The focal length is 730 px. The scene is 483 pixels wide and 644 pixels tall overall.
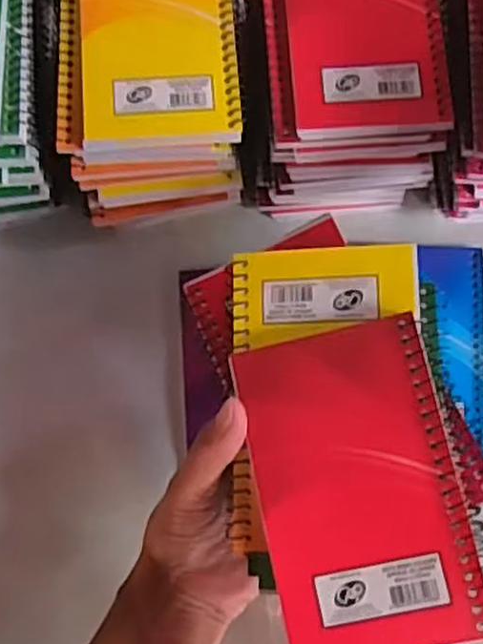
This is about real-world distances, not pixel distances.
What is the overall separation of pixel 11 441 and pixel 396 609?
0.245 m

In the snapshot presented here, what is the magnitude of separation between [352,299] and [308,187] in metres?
0.120

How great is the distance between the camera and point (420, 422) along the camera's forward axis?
0.297 m

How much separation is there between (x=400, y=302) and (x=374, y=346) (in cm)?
2.4

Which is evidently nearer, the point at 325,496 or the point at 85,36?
the point at 325,496

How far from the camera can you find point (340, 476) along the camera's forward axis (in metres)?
0.300

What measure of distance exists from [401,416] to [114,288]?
8.44 inches

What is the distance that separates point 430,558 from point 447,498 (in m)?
0.024

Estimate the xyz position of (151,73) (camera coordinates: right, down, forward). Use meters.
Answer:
(-0.047, -0.130, 0.382)

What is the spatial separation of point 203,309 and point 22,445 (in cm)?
15.3

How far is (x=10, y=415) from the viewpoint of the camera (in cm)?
43.1

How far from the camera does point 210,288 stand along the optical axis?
358 millimetres

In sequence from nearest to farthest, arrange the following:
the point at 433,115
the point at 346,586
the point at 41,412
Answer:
the point at 346,586
the point at 433,115
the point at 41,412

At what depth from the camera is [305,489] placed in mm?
300

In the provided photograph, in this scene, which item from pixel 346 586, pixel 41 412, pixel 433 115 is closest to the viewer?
pixel 346 586

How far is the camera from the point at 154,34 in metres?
0.387

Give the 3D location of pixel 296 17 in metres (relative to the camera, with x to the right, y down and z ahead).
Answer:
(0.029, -0.162, 0.387)

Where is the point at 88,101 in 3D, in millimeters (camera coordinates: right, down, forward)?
(-79, -114, 378)

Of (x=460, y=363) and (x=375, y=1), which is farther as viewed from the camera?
(x=460, y=363)

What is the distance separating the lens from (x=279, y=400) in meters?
0.309

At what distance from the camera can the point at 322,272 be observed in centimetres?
32.5

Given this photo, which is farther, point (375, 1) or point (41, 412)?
point (41, 412)

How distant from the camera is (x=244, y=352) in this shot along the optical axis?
31.8 cm
